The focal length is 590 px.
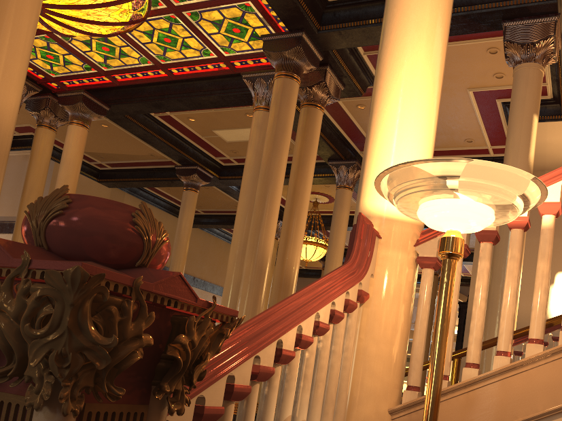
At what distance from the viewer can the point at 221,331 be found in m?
1.32

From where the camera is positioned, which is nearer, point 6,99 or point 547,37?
point 6,99

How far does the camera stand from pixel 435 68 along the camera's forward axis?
3.03 metres

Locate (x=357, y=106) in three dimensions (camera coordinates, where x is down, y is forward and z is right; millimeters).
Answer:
(-1809, 10816, 1337)

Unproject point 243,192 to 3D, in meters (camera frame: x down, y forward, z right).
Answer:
(-0.25, 9.26, -0.57)

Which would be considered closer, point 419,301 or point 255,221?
point 419,301

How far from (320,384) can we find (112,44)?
359 inches

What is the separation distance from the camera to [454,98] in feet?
32.7

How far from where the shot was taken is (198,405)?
1572 millimetres

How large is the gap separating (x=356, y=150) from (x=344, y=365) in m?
10.4

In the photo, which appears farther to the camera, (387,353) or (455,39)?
(455,39)

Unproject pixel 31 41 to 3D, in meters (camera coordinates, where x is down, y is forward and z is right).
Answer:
(-1.22, 4.90, -1.86)

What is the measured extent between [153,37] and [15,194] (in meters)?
8.23

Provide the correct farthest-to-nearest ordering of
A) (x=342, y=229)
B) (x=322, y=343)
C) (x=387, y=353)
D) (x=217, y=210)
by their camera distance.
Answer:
(x=217, y=210) → (x=342, y=229) → (x=387, y=353) → (x=322, y=343)

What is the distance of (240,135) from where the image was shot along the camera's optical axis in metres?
13.0

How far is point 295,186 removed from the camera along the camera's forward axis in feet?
29.0

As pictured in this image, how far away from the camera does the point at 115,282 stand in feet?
3.42

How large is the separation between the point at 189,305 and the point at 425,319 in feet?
5.64

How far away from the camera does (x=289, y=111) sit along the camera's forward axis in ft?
27.5

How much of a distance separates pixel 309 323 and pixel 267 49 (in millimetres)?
6986

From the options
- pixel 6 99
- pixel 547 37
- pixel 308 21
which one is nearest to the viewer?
pixel 6 99

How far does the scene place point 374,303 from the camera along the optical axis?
8.75ft

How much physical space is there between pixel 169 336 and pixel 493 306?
5934 millimetres
